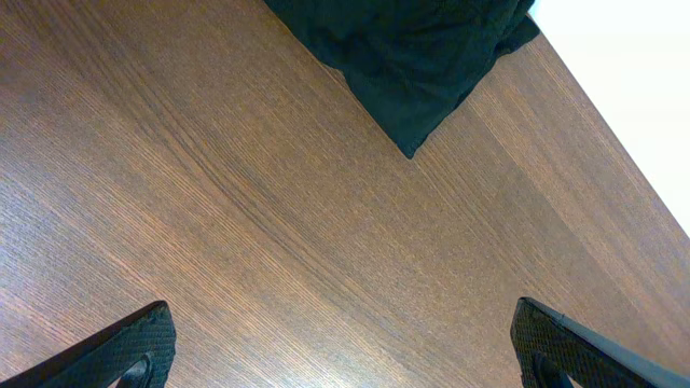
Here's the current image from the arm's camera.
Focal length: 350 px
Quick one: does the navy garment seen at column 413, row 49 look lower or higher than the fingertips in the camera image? In the camera image, the navy garment seen at column 413, row 49 appears higher than the fingertips.
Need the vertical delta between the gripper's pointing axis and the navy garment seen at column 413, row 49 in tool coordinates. Just 50 millimeters up.
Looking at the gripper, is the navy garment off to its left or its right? Going by the photo, right.
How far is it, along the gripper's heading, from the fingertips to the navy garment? I'd say 306 millimeters.
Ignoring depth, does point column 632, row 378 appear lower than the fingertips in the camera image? Yes.
